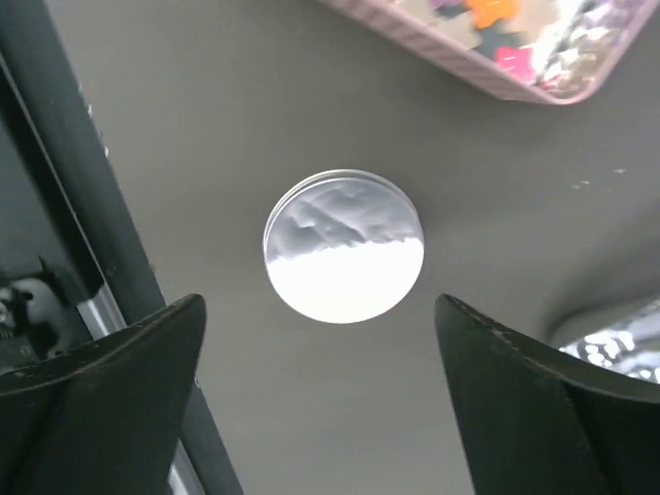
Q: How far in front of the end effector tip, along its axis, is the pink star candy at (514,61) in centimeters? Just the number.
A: 10.1
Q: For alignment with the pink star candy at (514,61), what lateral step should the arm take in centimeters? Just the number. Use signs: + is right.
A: +8.7
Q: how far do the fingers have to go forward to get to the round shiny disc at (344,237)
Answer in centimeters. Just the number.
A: 6.3
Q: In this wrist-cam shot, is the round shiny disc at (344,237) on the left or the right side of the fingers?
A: right
